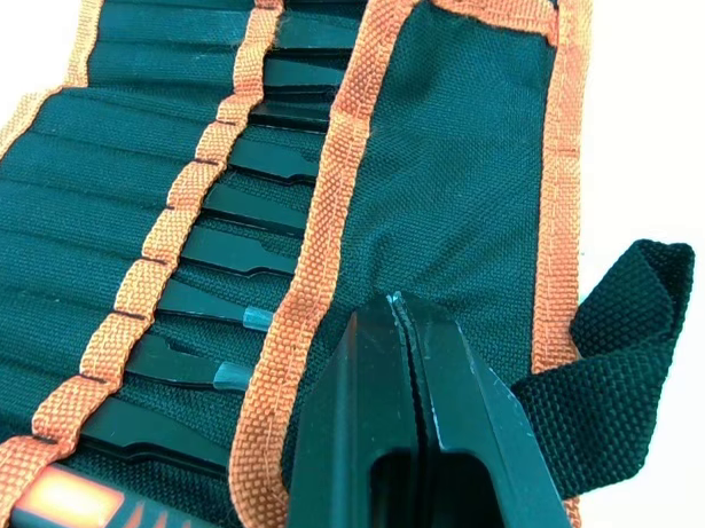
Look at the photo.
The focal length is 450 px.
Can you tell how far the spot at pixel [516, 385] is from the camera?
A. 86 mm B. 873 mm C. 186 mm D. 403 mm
A.
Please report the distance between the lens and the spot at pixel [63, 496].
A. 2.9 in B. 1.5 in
A.
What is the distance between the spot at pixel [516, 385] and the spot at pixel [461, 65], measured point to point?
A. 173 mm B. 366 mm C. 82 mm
C.
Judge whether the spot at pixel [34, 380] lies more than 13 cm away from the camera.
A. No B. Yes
A.
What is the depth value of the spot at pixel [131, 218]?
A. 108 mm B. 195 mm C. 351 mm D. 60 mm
A.
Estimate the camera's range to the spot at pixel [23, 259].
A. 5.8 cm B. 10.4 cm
B.
